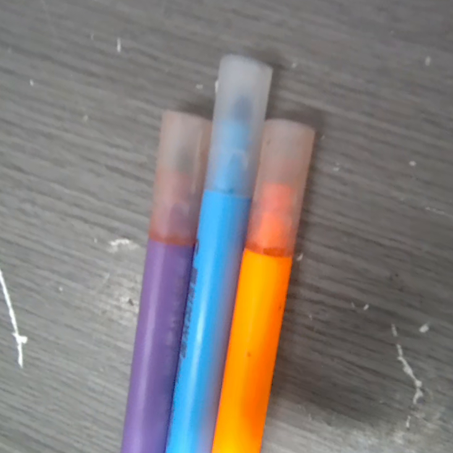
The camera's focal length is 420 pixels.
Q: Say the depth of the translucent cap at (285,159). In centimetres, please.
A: Depth: 12 cm.
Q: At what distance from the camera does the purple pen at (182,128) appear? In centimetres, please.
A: Roughly 12 cm.
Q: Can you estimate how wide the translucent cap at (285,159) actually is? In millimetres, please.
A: That'd be about 14 mm.
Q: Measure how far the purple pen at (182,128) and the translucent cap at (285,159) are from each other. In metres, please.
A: Looks like 0.03 m.
